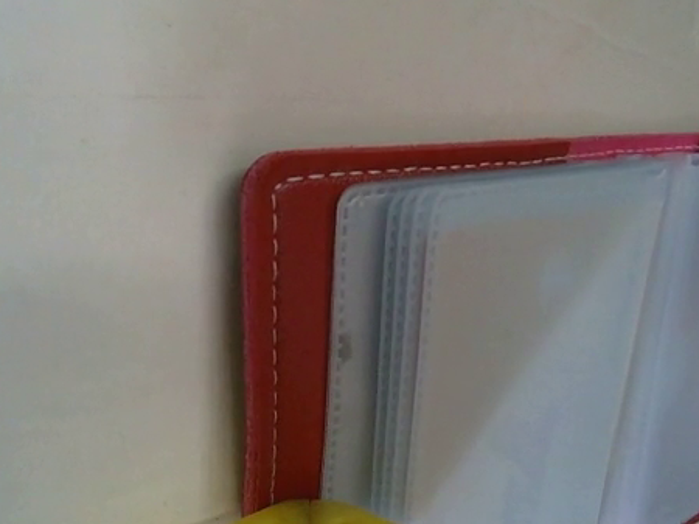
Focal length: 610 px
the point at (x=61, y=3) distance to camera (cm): 6.0
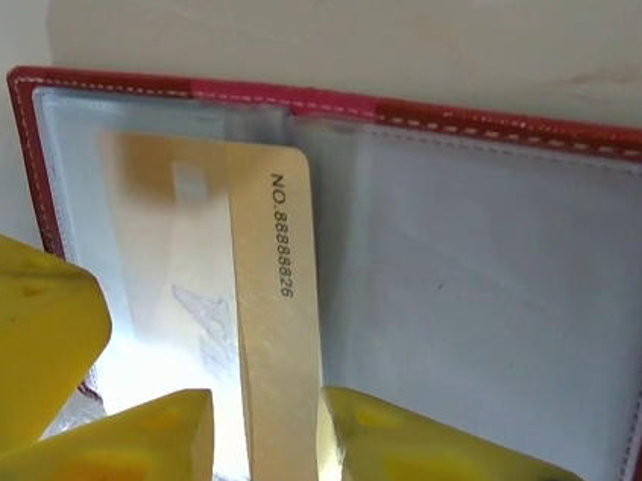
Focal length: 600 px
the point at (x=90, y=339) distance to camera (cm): 12.1
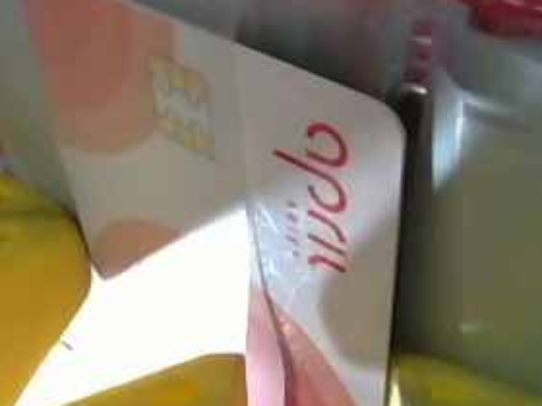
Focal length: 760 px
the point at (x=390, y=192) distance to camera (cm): 7.3
